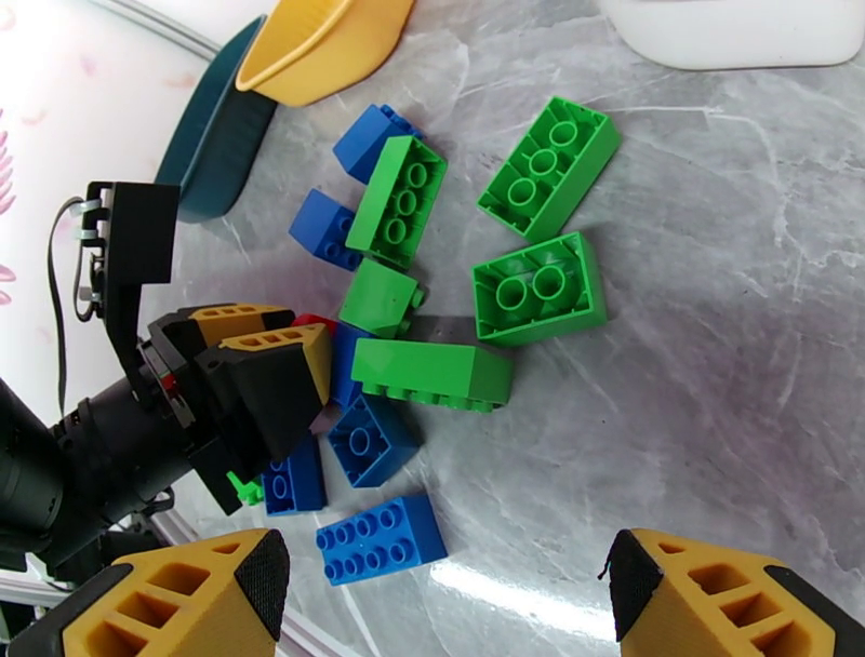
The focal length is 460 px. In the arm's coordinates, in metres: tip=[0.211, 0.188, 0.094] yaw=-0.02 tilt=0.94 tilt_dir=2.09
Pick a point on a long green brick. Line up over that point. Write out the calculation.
Long green brick: at (550, 170)
Where the gripper would land: (582, 512)
Gap right in the picture ~ 0.006 m, after correcting for the viewing angle (in raw pixels, the point is left of the landing spot)
Gap up in the picture ~ 0.134 m
Picture right, in the arm's axes = (cos(yaw), sin(yaw)) = (cos(-0.02), sin(-0.02)) = (1.000, -0.020)
Picture up, in the arm's axes = (-sin(yaw), cos(yaw)) = (0.020, 1.000)
Move = gap right * picture right + gap up * picture up = 0.006 * (1.000, -0.020) + 0.134 * (0.020, 1.000) = (0.009, 0.134) m
Target = tip + move = (0.211, 0.188) + (0.009, 0.134) = (0.220, 0.322) m
Length of the move = sqrt(0.009**2 + 0.134**2) = 0.134 m
Lined up already (within 0.02 m)? 0.134 >= 0.02, so no
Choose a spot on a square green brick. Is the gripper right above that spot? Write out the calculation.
Square green brick: at (539, 293)
Where the gripper would land: (582, 512)
Gap right in the picture ~ -0.005 m
Gap up in the picture ~ 0.082 m
Picture right, in the arm's axes = (cos(yaw), sin(yaw)) = (cos(-0.02), sin(-0.02)) = (1.000, -0.020)
Picture up, in the arm's axes = (-sin(yaw), cos(yaw)) = (0.020, 1.000)
Move = gap right * picture right + gap up * picture up = -0.005 * (1.000, -0.020) + 0.082 * (0.020, 1.000) = (-0.003, 0.082) m
Target = tip + move = (0.211, 0.188) + (-0.003, 0.082) = (0.208, 0.270) m
Length of the move = sqrt((-0.003)**2 + 0.082**2) = 0.082 m
Lined up (within 0.02 m)? 0.082 >= 0.02, so no
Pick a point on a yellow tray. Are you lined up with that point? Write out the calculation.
Yellow tray: at (314, 49)
Where the gripper would land: (582, 512)
Gap right in the picture ~ -0.130 m
Gap up in the picture ~ 0.287 m
Picture right, in the arm's axes = (cos(yaw), sin(yaw)) = (cos(-0.02), sin(-0.02)) = (1.000, -0.020)
Picture up, in the arm's axes = (-sin(yaw), cos(yaw)) = (0.020, 1.000)
Move = gap right * picture right + gap up * picture up = -0.130 * (1.000, -0.020) + 0.287 * (0.020, 1.000) = (-0.124, 0.290) m
Target = tip + move = (0.211, 0.188) + (-0.124, 0.290) = (0.087, 0.478) m
Length of the move = sqrt((-0.124)**2 + 0.290**2) = 0.315 m
Lined up (within 0.02 m)? 0.315 >= 0.02, so no
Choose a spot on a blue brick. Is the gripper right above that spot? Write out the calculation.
Blue brick: at (395, 537)
Where the gripper would land: (582, 512)
Gap right in the picture ~ -0.078 m
Gap up in the picture ~ -0.013 m
Picture right, in the arm's axes = (cos(yaw), sin(yaw)) = (cos(-0.02), sin(-0.02)) = (1.000, -0.020)
Picture up, in the arm's axes = (-sin(yaw), cos(yaw)) = (0.020, 1.000)
Move = gap right * picture right + gap up * picture up = -0.078 * (1.000, -0.020) + (-0.013) * (0.020, 1.000) = (-0.078, -0.011) m
Target = tip + move = (0.211, 0.188) + (-0.078, -0.011) = (0.133, 0.177) m
Length of the move = sqrt((-0.078)**2 + (-0.011)**2) = 0.079 m
Lined up (within 0.02 m)? 0.079 >= 0.02, so no
